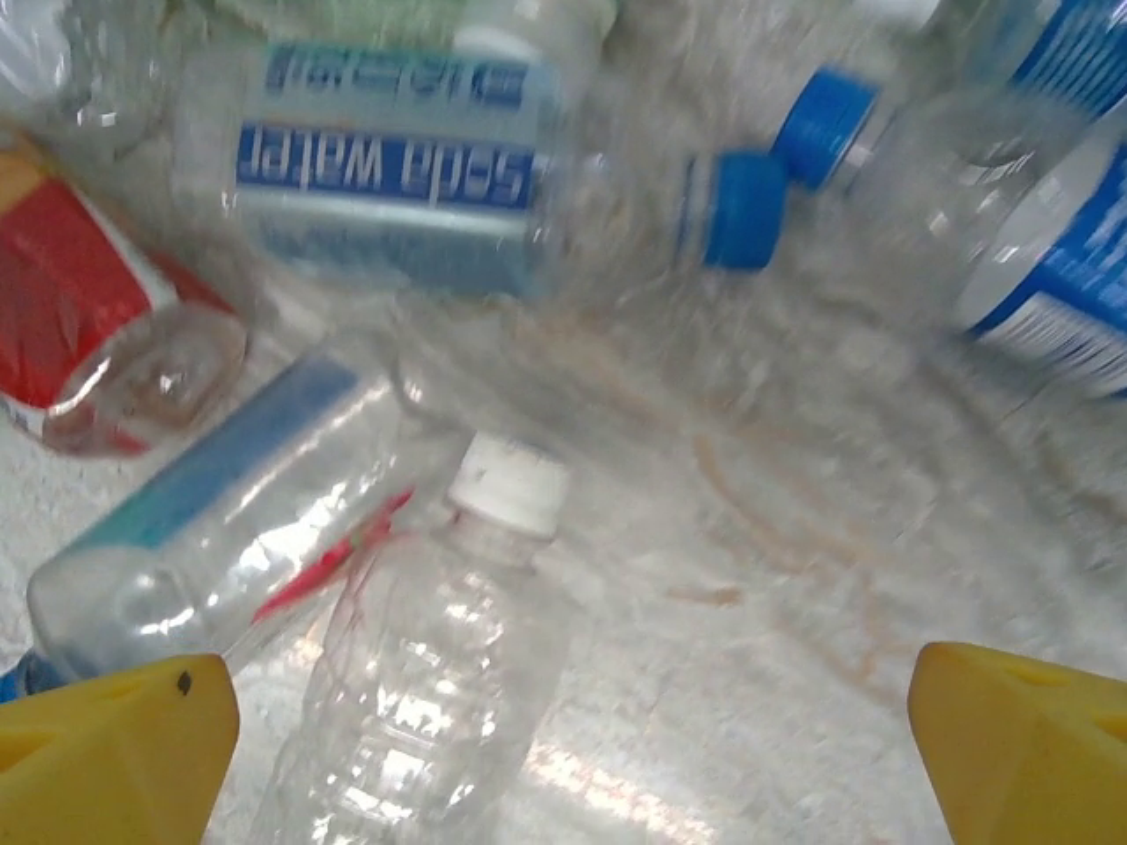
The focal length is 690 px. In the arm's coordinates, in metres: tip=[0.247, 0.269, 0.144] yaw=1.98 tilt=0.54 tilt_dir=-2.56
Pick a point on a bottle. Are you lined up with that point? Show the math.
Bottle: at (425, 757)
Going straight down, the gripper lands at: (611, 571)
Gap right in the image ~ -0.053 m
Gap up in the image ~ -0.050 m
Image right, in the arm's axes = (cos(yaw), sin(yaw)) = (cos(1.98), sin(1.98)) = (-0.398, 0.917)
Image up, in the arm's axes = (-sin(yaw), cos(yaw)) = (-0.917, -0.398)
Move = gap right * image right + gap up * image up = -0.053 * (-0.398, 0.917) + (-0.050) * (-0.917, -0.398) = (0.067, -0.029) m
Goal = tip + move = (0.247, 0.269) + (0.067, -0.029) = (0.314, 0.240) m
Distance to move = sqrt(0.067**2 + (-0.029)**2) = 0.073 m
Lined up (within 0.02 m)? 0.073 >= 0.02, so no
